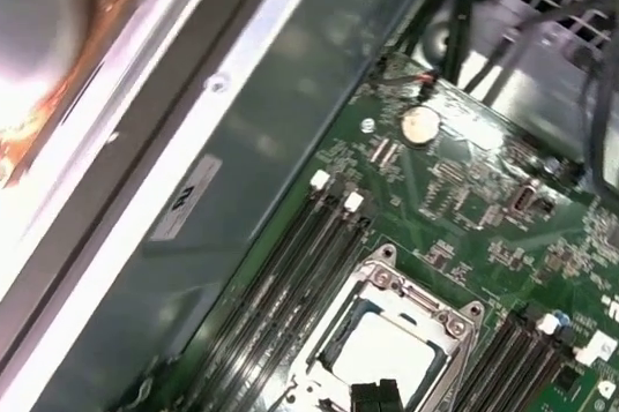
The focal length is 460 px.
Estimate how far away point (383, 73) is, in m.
0.248
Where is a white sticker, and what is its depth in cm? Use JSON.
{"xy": [194, 194], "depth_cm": 14.2}
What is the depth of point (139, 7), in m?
0.278
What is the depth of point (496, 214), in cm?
24.5
